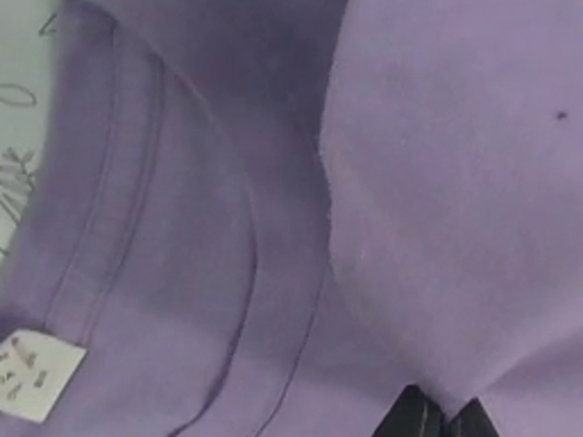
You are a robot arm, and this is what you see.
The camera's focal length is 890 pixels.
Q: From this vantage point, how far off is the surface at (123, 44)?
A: 232 mm
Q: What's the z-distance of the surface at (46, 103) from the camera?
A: 235 mm
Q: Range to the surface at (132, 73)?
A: 234 mm
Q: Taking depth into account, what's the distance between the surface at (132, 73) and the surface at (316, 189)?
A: 57 mm
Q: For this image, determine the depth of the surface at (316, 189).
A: 254 mm
